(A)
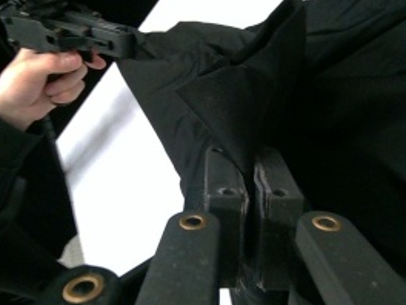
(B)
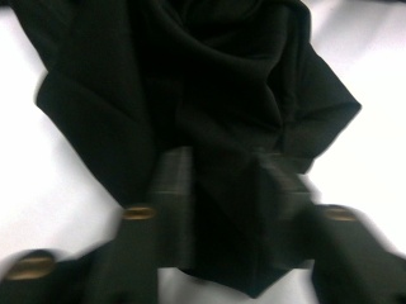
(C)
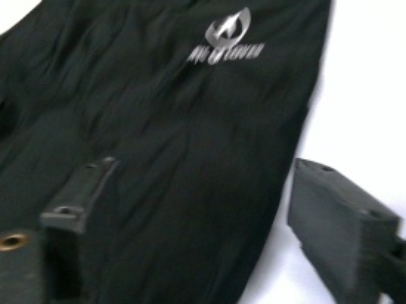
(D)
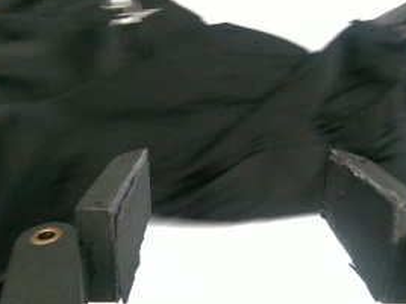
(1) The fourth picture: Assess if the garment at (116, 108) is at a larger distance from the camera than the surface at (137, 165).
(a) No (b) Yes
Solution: b
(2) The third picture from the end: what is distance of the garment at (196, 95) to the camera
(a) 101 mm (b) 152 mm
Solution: a
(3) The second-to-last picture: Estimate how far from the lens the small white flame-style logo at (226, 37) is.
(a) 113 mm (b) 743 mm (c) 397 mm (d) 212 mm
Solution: d
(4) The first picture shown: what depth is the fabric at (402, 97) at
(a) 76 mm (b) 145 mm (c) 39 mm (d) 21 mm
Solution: b
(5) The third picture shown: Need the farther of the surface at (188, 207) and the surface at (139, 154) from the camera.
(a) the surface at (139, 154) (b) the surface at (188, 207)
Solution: a
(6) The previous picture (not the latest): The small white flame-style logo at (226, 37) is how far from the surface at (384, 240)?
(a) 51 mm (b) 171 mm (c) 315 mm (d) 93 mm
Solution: b
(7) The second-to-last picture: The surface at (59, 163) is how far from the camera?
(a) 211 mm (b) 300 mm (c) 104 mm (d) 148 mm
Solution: a
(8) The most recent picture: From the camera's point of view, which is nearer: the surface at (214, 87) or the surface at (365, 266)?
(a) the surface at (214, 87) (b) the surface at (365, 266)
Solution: b
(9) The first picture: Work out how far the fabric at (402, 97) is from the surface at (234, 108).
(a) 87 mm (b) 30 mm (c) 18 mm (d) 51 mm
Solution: a
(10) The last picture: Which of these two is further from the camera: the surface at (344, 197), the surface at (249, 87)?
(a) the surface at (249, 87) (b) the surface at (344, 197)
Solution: a
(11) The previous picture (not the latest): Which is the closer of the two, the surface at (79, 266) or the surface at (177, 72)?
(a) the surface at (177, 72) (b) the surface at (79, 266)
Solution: b
